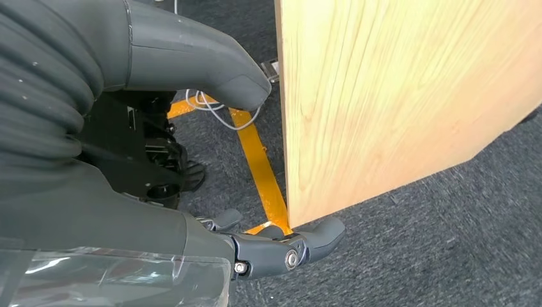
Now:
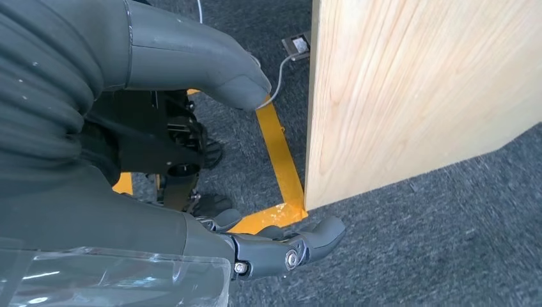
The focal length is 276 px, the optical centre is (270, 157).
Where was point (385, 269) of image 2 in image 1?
[371, 283]
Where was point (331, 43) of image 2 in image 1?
[296, 63]
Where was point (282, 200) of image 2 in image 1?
[266, 219]
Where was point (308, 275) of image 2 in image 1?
[295, 295]
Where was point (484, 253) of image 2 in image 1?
[465, 261]
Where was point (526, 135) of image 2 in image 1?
[494, 145]
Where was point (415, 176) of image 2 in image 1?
[395, 188]
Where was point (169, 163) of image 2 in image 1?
[147, 184]
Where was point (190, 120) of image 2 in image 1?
[169, 141]
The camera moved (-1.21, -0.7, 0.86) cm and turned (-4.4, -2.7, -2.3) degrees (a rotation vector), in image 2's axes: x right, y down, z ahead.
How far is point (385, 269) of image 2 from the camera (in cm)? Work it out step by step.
Match in image 1: (371, 283)
Lens distortion: small
Without the rotation = (371, 283) rotated by (4.4, 2.7, 2.3) degrees = (378, 264)
Disparity in x = 378 - 385 = -7 px, too small to triangulate
Depth by eye ≈ 65.1 cm
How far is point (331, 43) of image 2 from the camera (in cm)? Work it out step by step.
Match in image 1: (296, 63)
Lens distortion: small
Without the rotation = (296, 63) rotated by (4.4, 2.7, 2.3) degrees = (315, 39)
Disparity in x = 315 - 331 = -16 px
Pixels from centre = 315 - 270 = 45 px
Depth = (focal length · move right - pixels from centre · move ahead) / disparity = (276 · (-1.21) - 45 · 0.86) / (-16) = (-333.96 - 38.7) / (-16) = -372.66 / (-16) = 23.3 cm
